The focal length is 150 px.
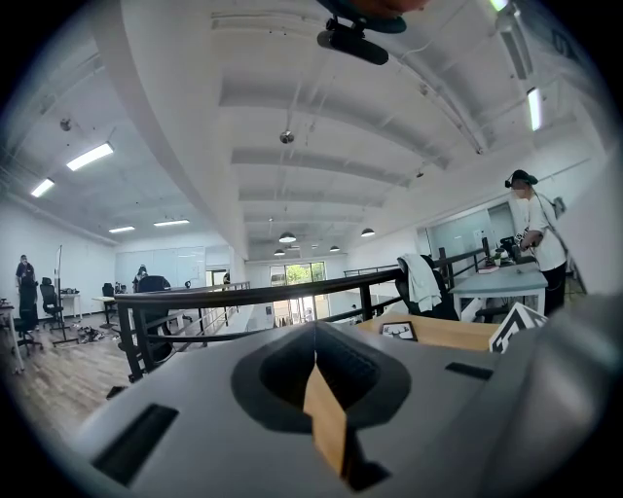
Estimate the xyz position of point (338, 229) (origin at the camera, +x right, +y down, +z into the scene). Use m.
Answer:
(1.230, -0.922, 6.571)

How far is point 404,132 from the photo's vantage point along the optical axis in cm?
235.0

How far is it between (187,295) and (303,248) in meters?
5.747

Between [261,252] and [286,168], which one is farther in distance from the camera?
[261,252]

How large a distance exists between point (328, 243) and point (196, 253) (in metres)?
5.295

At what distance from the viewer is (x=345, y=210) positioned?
569.8cm

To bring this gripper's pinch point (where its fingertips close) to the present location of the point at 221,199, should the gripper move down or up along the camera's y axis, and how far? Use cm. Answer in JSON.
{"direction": "up", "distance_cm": 103.7}

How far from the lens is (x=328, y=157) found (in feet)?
10.533

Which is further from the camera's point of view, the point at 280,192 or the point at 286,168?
the point at 280,192

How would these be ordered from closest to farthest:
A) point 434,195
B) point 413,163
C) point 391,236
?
1. point 413,163
2. point 434,195
3. point 391,236

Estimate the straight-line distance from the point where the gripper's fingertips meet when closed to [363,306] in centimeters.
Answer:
93.5

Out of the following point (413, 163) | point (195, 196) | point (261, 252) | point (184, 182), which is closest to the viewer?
point (184, 182)

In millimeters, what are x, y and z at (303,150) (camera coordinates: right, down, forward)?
(-180, -2226, 2922)

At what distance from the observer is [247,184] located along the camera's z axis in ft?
12.529

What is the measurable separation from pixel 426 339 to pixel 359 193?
523.4 cm

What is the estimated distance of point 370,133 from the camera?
2.350 metres

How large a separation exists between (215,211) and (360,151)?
3.406 meters

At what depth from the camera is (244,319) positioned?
3.859m

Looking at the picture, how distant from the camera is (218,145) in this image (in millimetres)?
1953

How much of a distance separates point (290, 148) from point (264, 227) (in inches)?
139.20

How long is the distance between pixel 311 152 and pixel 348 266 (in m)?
4.717

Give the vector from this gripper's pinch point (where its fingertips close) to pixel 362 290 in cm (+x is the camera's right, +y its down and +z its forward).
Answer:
(33.5, 22.3, 82.2)

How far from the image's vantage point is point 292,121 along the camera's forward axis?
2.136 metres

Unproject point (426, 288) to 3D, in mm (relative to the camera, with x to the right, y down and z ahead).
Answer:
(750, 255, 792)

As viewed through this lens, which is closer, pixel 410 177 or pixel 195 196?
pixel 195 196

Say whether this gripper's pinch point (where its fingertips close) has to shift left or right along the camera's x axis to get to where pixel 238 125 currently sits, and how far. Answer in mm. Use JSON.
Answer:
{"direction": "left", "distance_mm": 1349}

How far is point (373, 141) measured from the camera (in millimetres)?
2690
